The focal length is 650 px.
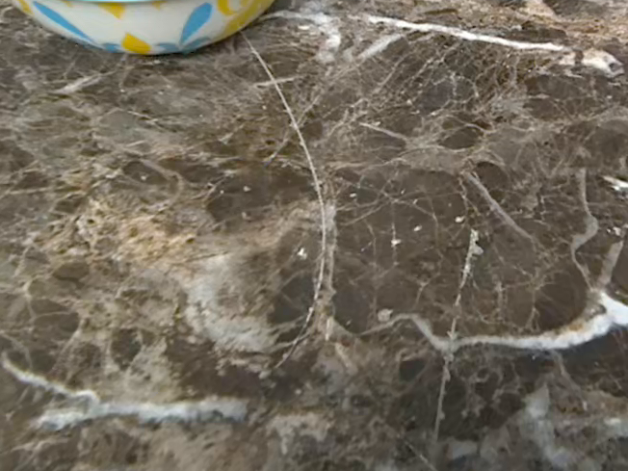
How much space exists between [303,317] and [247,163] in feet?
0.171

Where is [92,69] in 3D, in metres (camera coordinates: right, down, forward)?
(-0.071, -0.053, 0.232)

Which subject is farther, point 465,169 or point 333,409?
point 465,169

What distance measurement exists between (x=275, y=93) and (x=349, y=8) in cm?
5.0

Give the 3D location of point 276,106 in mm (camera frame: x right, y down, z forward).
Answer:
(-11, -42, 224)

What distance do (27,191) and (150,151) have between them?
0.034 m

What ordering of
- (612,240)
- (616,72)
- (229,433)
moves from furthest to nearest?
(616,72) → (612,240) → (229,433)

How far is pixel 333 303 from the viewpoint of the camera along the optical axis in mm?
189

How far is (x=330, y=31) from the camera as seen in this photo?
0.241 m

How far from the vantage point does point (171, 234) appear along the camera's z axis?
0.659ft

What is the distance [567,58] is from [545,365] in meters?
0.118

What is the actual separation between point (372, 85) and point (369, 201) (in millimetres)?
47

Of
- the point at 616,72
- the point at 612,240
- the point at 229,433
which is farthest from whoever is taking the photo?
the point at 616,72

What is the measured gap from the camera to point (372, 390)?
0.178 m

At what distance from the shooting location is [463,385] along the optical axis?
176 millimetres

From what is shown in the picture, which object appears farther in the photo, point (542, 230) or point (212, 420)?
point (542, 230)

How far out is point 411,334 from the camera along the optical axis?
184 mm

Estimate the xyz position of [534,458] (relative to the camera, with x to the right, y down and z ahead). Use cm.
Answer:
(5.7, 5.3, 16.7)

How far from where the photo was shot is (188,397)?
17.9cm

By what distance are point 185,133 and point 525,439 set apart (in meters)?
0.134

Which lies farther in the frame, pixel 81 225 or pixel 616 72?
pixel 616 72

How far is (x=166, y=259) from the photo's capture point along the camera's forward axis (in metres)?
0.197

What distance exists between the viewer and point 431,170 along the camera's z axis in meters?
0.210
